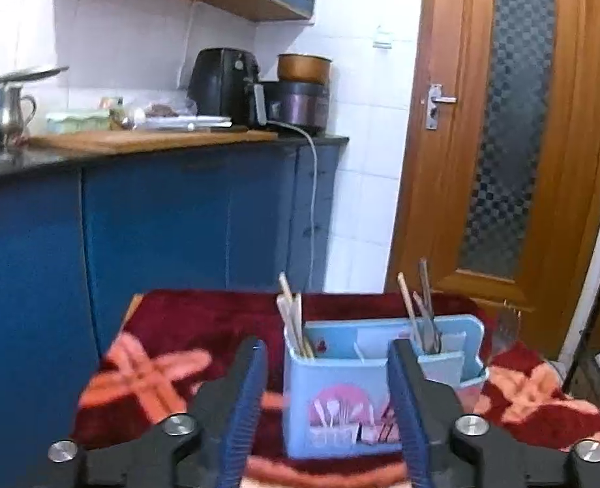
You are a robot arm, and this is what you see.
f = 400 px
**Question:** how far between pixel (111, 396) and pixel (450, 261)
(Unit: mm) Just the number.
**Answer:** 1453

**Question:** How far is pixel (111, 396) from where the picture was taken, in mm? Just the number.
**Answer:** 359

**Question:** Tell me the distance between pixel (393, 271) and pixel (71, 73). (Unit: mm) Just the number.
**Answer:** 1442

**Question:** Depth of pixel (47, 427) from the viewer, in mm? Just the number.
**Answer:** 653

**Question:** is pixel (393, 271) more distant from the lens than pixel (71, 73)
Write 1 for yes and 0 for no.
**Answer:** 1

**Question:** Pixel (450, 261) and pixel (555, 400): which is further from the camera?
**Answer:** pixel (450, 261)

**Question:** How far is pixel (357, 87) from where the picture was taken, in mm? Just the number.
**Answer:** 1625

